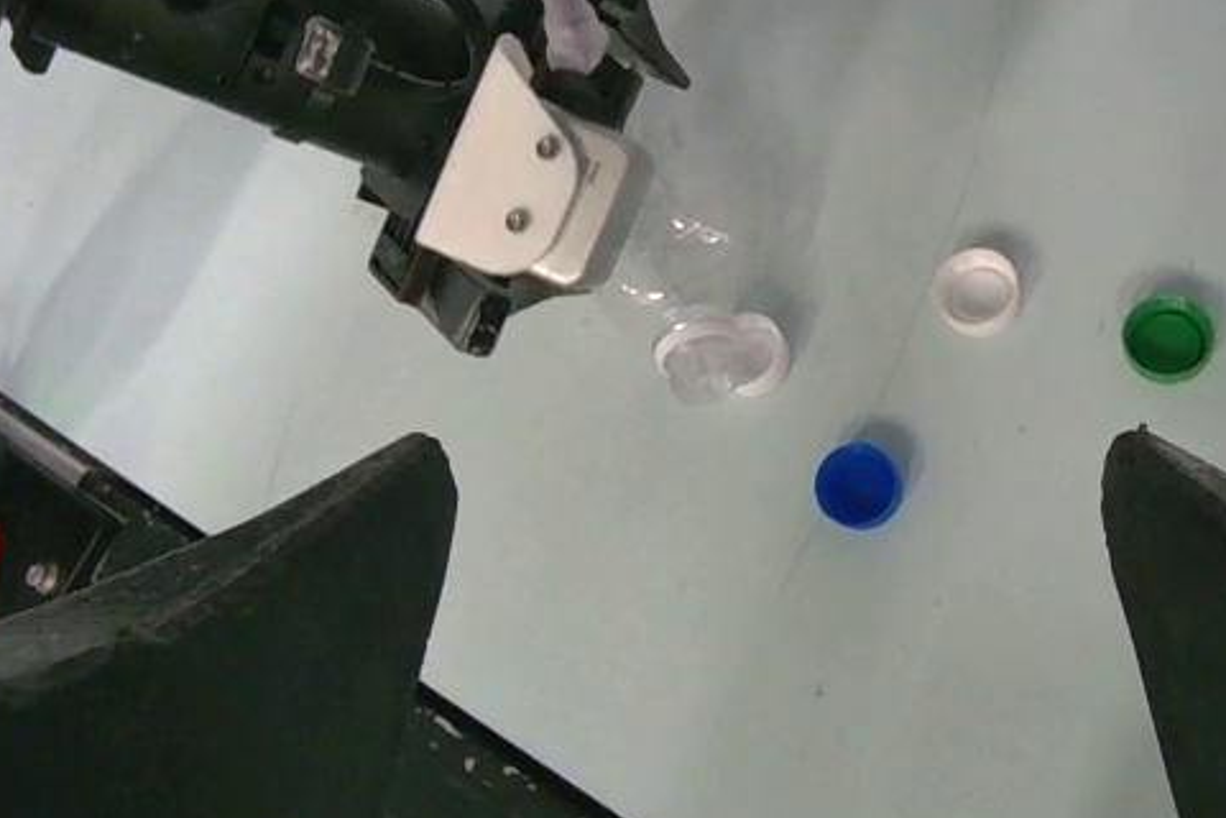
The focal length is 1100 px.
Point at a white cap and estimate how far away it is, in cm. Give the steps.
Location: (974, 285)
Edge pixels: (978, 249), (978, 336)
Apparent span = 336 - 249 = 87 px
True span ≈ 3.3 cm
Distance from the camera = focal length × true span / apparent span = 1100 × 3.3 / 87 = 41.7 cm
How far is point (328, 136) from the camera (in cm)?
31.5
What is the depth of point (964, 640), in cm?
37.3
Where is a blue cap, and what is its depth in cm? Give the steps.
Location: (854, 481)
Edge pixels: (828, 456), (890, 517)
Apparent span = √((890 - 828)² + (517 - 456)²) = 87 px
True span ≈ 3.2 cm
Distance from the camera = focal length × true span / apparent span = 1100 × 3.2 / 87 = 40.5 cm
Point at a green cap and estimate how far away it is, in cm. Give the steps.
Location: (1171, 336)
Edge pixels: (1122, 338), (1217, 338)
Apparent span = 1217 - 1122 = 95 px
True span ≈ 3.1 cm
Distance from the camera = focal length × true span / apparent span = 1100 × 3.1 / 95 = 35.9 cm
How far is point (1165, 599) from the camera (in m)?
0.12
